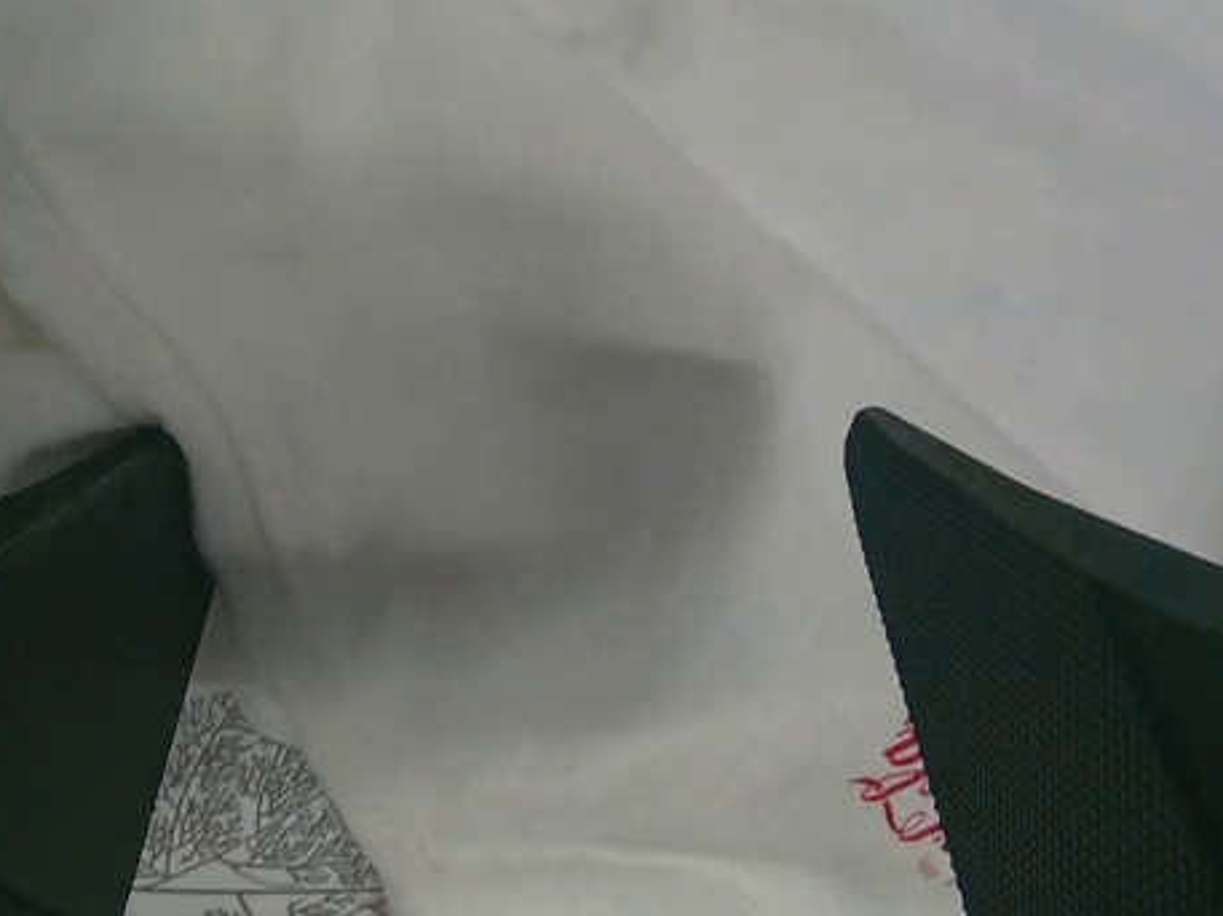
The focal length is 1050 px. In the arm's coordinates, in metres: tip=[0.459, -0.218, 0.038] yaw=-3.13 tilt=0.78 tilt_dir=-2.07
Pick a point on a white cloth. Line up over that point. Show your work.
White cloth: pixel (507, 87)
Going straight down, the gripper lands at: (489, 399)
Offset right in the picture ≈ 0.004 m
Offset up in the picture ≈ 0.048 m
Picture right, in the arm's axes = (cos(yaw), sin(yaw)) = (cos(-3.13), sin(-3.13)) = (-1.000, -0.012)
Picture up, in the arm's axes = (-sin(yaw), cos(yaw)) = (0.012, -1.000)
Move = offset right × picture right + offset up × picture up = 0.004 × (-1.000, -0.012) + 0.048 × (0.012, -1.000) = (-0.003, -0.048) m
Goal = tip + move = (0.459, -0.218) + (-0.003, -0.048) = (0.456, -0.266) m
Length of the move = √((-0.003)² + (-0.048)²) = 0.048 m
Already lined up (within 0.02 m)? 0.048 ≥ 0.02, so no
